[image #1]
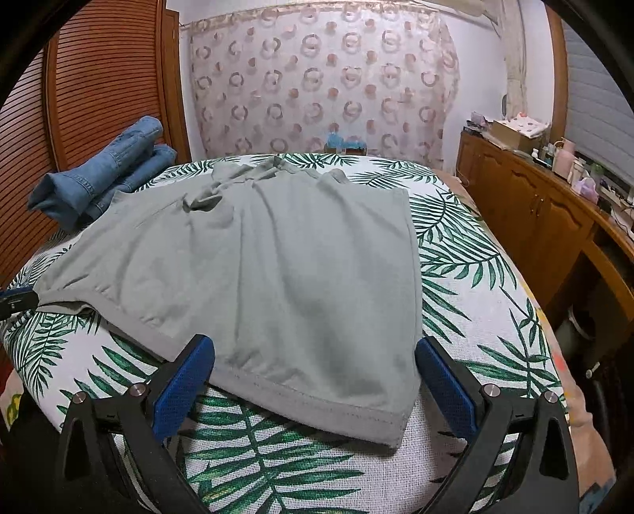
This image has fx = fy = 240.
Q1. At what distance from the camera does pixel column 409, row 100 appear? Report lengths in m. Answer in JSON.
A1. {"estimate_m": 1.66}

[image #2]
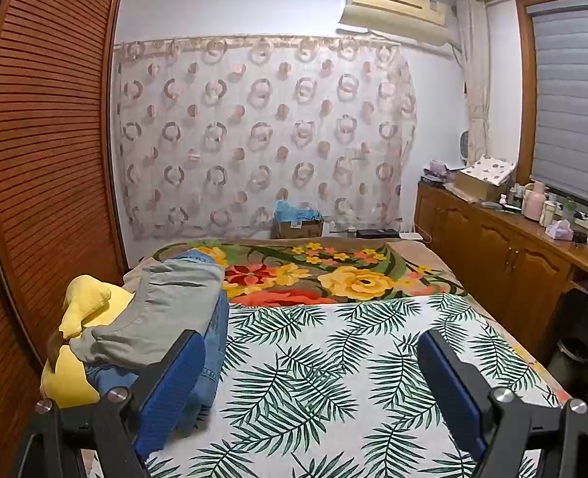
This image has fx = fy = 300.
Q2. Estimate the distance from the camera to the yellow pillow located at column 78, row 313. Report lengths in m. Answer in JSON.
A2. {"estimate_m": 0.58}

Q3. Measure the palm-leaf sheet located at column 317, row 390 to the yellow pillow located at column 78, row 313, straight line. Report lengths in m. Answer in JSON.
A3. {"estimate_m": 0.61}

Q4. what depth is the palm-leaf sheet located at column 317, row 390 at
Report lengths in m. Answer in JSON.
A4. {"estimate_m": 0.40}

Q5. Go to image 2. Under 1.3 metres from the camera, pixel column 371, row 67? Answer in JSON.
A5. {"estimate": false}

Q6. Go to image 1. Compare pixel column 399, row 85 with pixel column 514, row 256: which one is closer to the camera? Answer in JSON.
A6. {"estimate": "pixel column 514, row 256"}

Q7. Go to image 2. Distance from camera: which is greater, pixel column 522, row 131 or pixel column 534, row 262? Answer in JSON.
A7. {"estimate": "pixel column 522, row 131"}

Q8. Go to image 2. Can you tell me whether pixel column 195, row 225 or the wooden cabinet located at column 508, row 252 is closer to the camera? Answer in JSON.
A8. {"estimate": "wooden cabinet located at column 508, row 252"}

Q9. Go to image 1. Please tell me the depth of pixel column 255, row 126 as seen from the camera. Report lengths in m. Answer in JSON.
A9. {"estimate_m": 2.02}

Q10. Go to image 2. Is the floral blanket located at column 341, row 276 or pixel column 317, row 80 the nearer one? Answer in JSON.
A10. {"estimate": "floral blanket located at column 341, row 276"}

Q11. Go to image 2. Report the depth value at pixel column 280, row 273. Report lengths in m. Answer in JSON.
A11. {"estimate_m": 1.34}

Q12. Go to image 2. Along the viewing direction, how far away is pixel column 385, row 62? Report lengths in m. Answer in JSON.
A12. {"estimate_m": 2.05}

